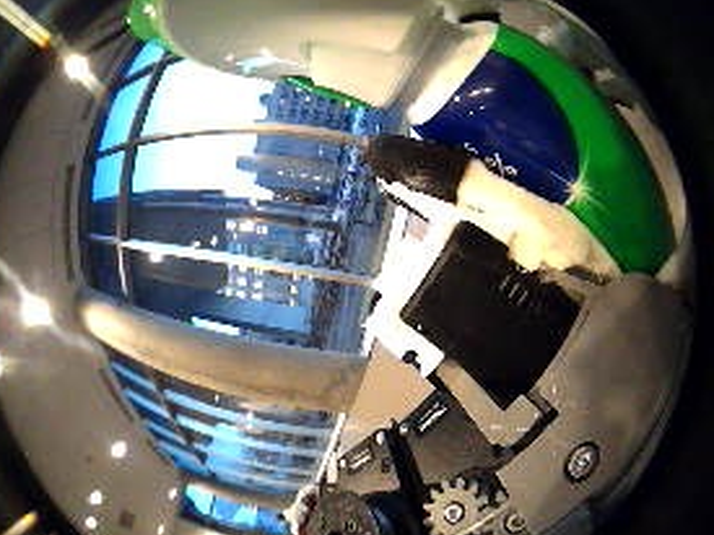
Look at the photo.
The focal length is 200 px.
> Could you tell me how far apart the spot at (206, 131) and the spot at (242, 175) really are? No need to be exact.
Roughly 2.3m.
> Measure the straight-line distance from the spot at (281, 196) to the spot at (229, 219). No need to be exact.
Roughly 1.2m.
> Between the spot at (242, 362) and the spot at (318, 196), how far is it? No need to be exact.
Roughly 3.6m.
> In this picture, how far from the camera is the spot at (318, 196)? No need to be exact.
Roughly 4.0m.
